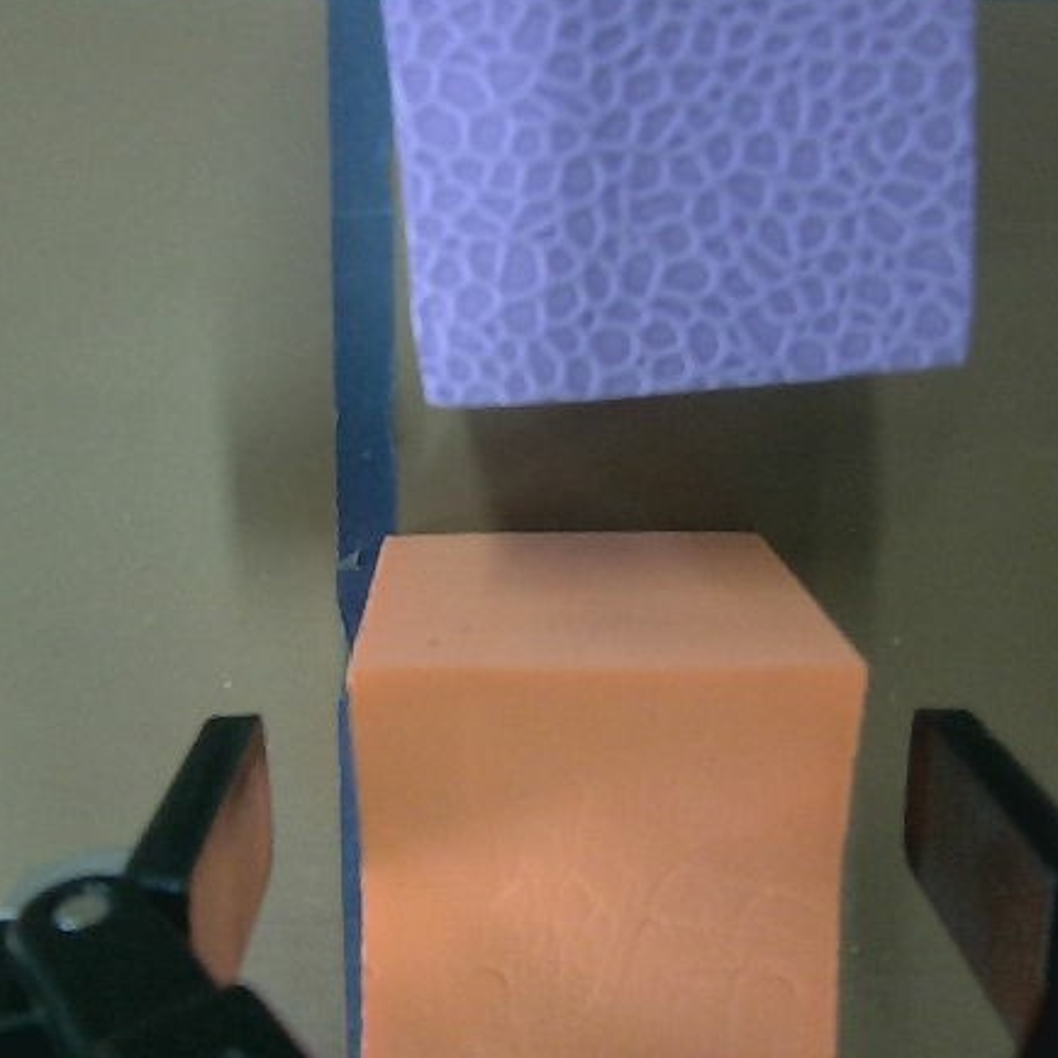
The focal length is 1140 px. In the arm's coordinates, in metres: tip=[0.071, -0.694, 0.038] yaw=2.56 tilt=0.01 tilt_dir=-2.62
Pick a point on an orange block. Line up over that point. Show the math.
Orange block: at (596, 742)
Going straight down, the gripper lands at: (587, 745)
Gap right in the image ≈ 0.000 m
Gap up in the image ≈ 0.012 m
Image right, in the arm's axes = (cos(yaw), sin(yaw)) = (cos(2.56), sin(2.56)) = (-0.836, 0.549)
Image up, in the arm's axes = (-sin(yaw), cos(yaw)) = (-0.549, -0.836)
Move = gap right × image right + gap up × image up = 0.000 × (-0.836, 0.549) + 0.012 × (-0.549, -0.836) = (-0.007, -0.010) m
Target = tip + move = (0.071, -0.694) + (-0.007, -0.010) = (0.064, -0.704) m
Distance to move = √((-0.007)² + (-0.010)²) = 0.012 m
Lined up before moving (within 0.02 m)? 0.012 < 0.02, so yes
